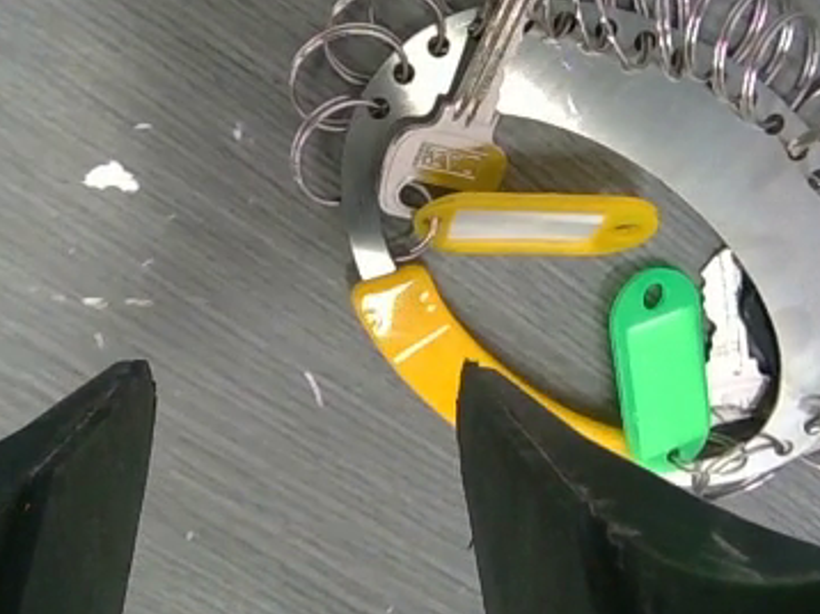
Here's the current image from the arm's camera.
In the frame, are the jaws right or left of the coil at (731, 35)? left
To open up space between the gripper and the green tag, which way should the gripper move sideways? left
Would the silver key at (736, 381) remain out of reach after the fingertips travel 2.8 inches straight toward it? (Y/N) Y
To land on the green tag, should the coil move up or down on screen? down
